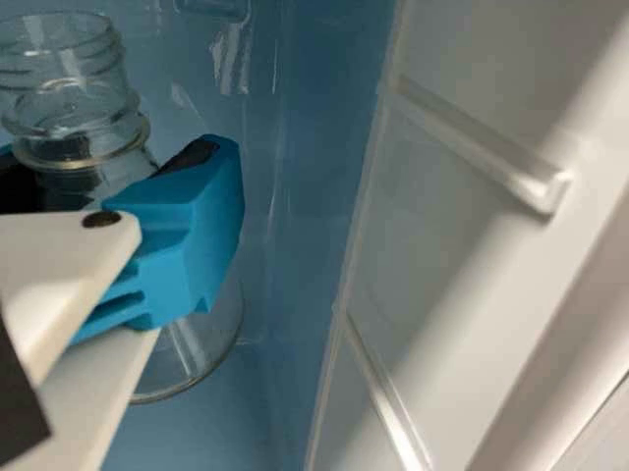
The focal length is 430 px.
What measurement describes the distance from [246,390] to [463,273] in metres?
0.257

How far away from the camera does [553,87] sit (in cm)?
8.0

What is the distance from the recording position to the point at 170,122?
255mm

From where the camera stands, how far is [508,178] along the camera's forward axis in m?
0.089

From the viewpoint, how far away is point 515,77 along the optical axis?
8.8 cm

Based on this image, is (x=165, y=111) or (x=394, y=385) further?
(x=165, y=111)

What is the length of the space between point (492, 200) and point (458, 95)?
2.9 centimetres

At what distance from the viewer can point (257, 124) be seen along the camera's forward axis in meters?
0.269

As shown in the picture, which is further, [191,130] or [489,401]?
[191,130]

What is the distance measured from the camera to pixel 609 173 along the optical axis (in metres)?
0.072

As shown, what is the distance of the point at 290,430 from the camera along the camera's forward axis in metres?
0.287

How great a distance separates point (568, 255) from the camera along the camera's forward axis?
8.0 cm

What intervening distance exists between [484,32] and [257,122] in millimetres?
189

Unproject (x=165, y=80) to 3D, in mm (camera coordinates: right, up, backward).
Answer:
(-82, 88, -243)

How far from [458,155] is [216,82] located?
18.6cm

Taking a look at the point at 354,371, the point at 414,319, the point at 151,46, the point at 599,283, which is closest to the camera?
the point at 599,283

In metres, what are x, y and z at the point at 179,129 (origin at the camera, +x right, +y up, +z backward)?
(-0.079, 0.065, -0.258)

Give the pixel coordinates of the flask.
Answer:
(74, 109)
